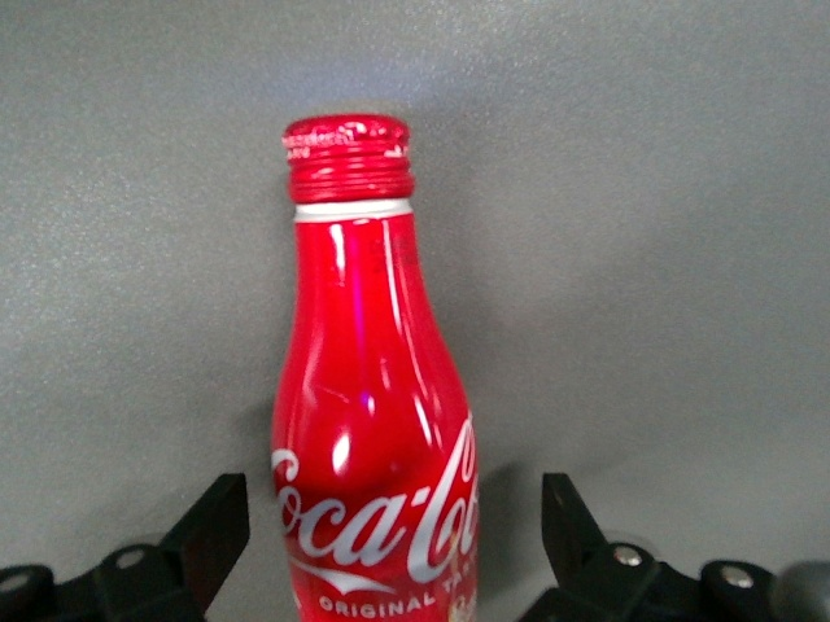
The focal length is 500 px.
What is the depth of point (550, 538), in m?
0.127
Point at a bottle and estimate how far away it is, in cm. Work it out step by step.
Pixel: (376, 467)
Edge pixels: (284, 368), (454, 368)
Size in pixels = 454 - 284 = 170 px
True size ≈ 4.1 cm
Depth = focal length * true size / size in pixels = 500 * 4.1 / 170 = 12.1 cm
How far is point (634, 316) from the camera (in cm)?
15.5
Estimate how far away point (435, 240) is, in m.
0.143
